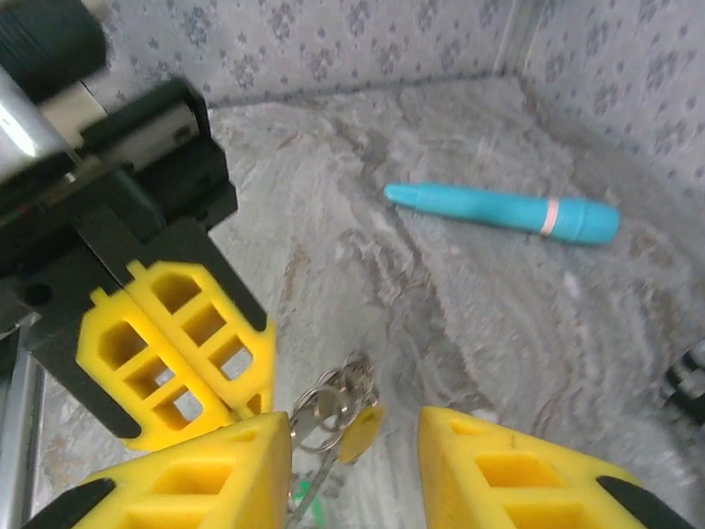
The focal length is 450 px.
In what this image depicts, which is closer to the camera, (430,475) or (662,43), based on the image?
(430,475)

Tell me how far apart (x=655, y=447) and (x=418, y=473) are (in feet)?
0.573

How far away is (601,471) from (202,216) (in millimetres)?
146

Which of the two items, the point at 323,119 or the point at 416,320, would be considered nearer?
the point at 416,320

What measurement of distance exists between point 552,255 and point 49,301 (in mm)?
441

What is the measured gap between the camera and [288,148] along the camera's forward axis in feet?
1.840

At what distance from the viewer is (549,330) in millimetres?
384

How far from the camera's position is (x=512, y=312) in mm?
395

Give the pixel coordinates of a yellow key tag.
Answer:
(362, 431)

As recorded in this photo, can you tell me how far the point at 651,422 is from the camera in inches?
12.96

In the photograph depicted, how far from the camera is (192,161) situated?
149 millimetres

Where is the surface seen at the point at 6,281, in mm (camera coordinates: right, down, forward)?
(-87, 4, 111)

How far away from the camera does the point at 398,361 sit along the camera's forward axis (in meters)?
0.352

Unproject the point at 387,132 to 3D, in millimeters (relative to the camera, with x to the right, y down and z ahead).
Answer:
(47, -179, 605)

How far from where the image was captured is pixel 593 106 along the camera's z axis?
2.222 ft

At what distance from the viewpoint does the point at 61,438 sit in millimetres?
292

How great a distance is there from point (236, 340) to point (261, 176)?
16.23 inches

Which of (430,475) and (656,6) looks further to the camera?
(656,6)
